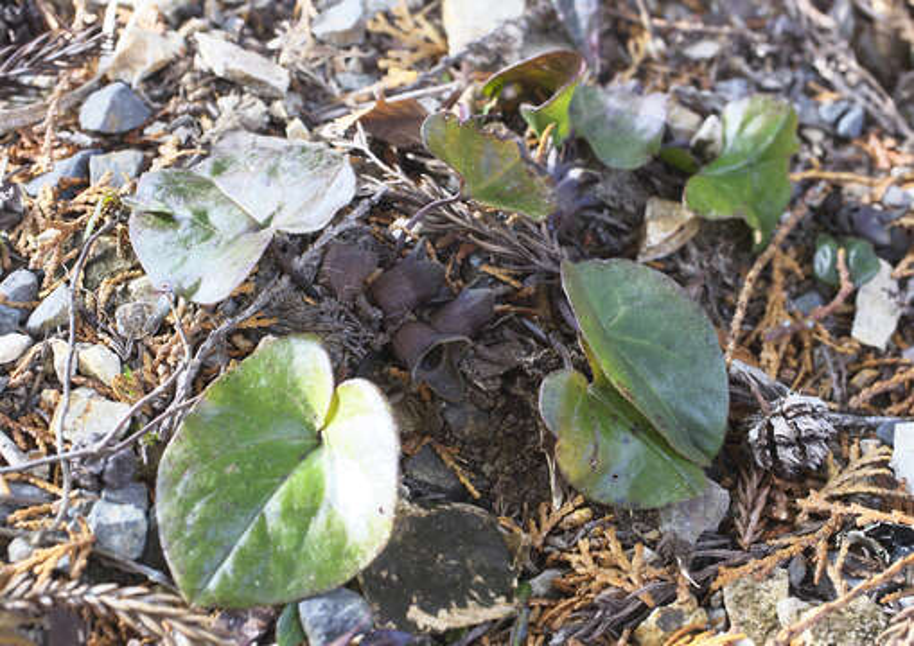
A straight line from the dried seed pod near (790, 435) to the heart-shaped green leaf near (279, 481) would be 0.132 meters long.
Tip to tip, the thin brown stick near (69, 375) measures about 0.073 meters.
Side to side, the width of the dried seed pod near (790, 435) is about 0.020 meters.
Measured across, the heart-shaped green leaf near (279, 481) comes to 0.054 meters.
